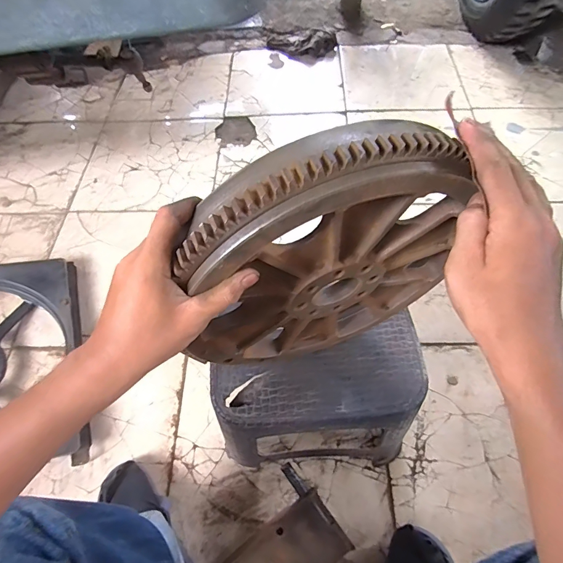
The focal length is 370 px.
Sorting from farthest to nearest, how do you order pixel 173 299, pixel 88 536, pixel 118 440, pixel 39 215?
pixel 39 215
pixel 118 440
pixel 88 536
pixel 173 299

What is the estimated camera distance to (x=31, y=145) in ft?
4.08

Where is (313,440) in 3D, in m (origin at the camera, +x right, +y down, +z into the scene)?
(0.061, 0.304, 0.718)

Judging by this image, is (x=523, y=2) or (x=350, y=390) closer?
(x=350, y=390)

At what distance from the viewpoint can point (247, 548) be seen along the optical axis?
617 mm

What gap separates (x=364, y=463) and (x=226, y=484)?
10.24 inches

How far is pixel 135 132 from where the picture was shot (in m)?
1.25

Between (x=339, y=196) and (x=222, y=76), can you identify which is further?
(x=222, y=76)

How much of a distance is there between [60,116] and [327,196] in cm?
146.1

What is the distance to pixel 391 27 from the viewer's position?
147.7cm

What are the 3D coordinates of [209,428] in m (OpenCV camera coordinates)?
(-0.143, 0.289, 0.739)

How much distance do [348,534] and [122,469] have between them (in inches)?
16.22

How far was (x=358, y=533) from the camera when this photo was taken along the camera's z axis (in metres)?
0.65

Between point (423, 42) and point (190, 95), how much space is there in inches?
35.11

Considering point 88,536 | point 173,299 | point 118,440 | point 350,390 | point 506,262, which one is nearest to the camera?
point 506,262

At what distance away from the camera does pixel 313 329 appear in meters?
0.46

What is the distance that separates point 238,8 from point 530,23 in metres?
1.17

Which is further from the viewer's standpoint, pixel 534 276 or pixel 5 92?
pixel 5 92

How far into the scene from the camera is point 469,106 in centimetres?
120.8

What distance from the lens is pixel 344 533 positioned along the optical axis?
24.16 inches

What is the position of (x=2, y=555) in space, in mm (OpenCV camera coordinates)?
(-201, 198, 270)

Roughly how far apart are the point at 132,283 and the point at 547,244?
0.27 meters

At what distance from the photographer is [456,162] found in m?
0.26
